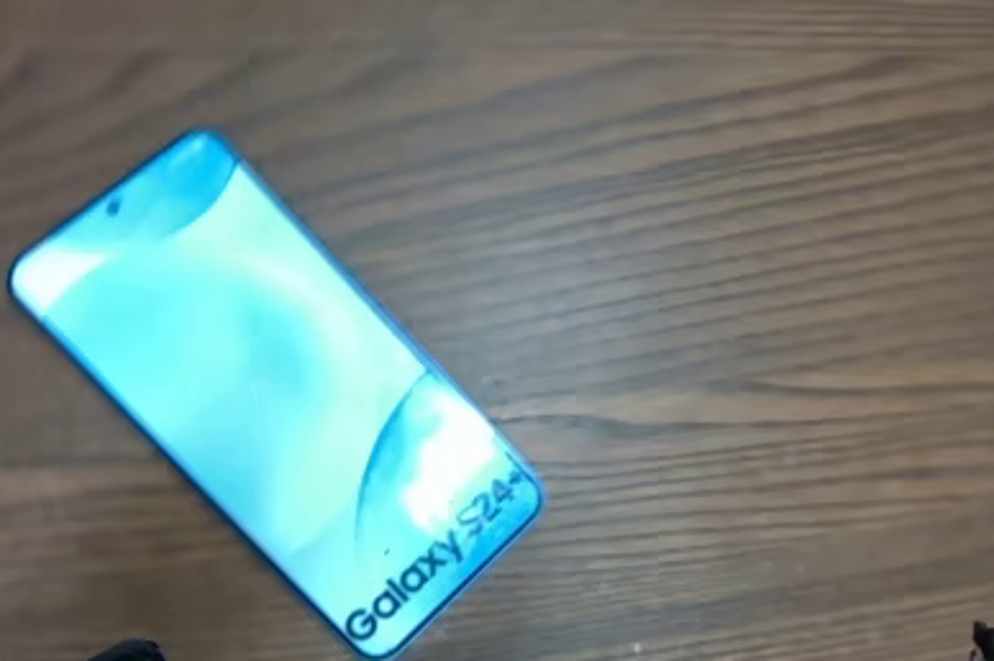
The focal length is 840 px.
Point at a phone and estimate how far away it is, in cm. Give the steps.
Pixel: (185, 288)
Edges: (100, 199), (467, 581)
Apparent size = √((467 - 100)² + (581 - 199)²) = 530 px
Actual size ≈ 15.6 cm
Depth = focal length · actual size / apparent size = 840 · 15.6 / 530 = 24.7 cm
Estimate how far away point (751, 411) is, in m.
0.293
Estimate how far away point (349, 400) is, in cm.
25.1
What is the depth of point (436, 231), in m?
0.272
